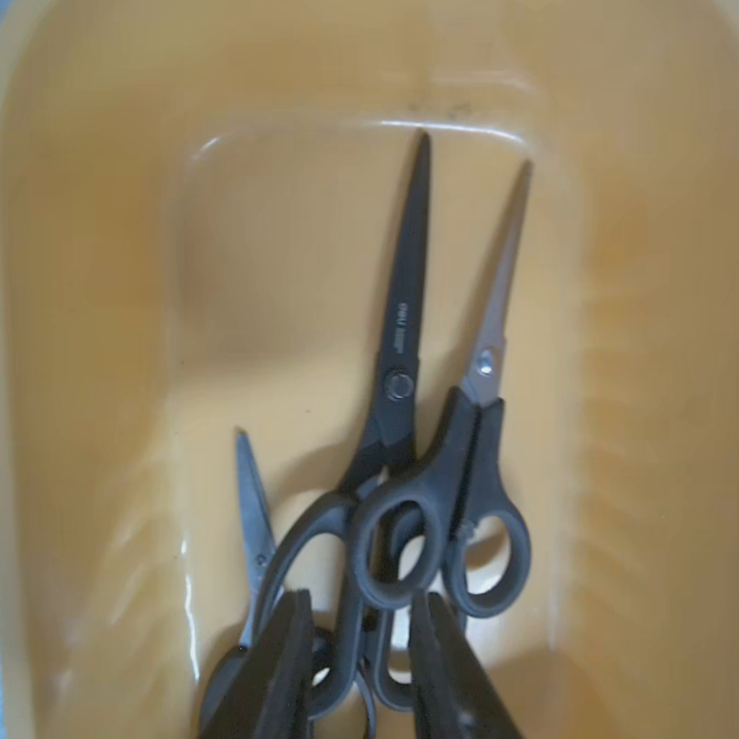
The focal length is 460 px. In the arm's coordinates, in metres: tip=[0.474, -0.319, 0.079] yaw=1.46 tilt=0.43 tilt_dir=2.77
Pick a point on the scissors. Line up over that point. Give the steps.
Scissors: at (448, 484)
Where the gripper would land: (352, 501)
Error right in the image ≈ 0.030 m
Error up in the image ≈ 0.004 m
Image right, in the arm's axes = (cos(yaw), sin(yaw)) = (cos(1.46), sin(1.46)) = (0.111, 0.994)
Image up, in the arm's axes = (-sin(yaw), cos(yaw)) = (-0.994, 0.111)
Move = error right · image right + error up · image up = 0.030 · (0.111, 0.994) + 0.004 · (-0.994, 0.111) = (-0.001, 0.030) m
Target = tip + move = (0.474, -0.319) + (-0.001, 0.030) = (0.473, -0.289) m
Length of the move = √((-0.001)² + 0.030²) = 0.030 m
Lined up to begin with (within 0.02 m)? 0.030 ≥ 0.02, so no
